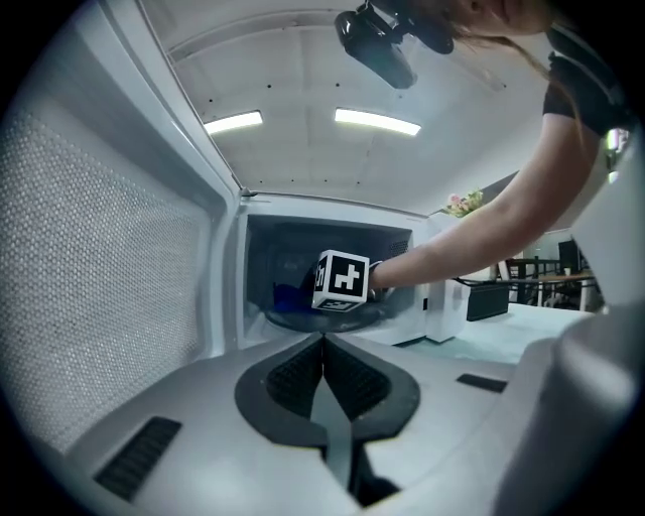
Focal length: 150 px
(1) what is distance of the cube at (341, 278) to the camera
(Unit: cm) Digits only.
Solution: 19.9
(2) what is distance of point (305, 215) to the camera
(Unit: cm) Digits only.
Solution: 21.0
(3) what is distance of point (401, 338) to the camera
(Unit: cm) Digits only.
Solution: 24.3
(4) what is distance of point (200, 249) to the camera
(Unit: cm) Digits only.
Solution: 11.7
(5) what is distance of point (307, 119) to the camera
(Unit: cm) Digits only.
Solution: 239.7
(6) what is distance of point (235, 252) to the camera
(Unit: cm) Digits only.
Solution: 17.7
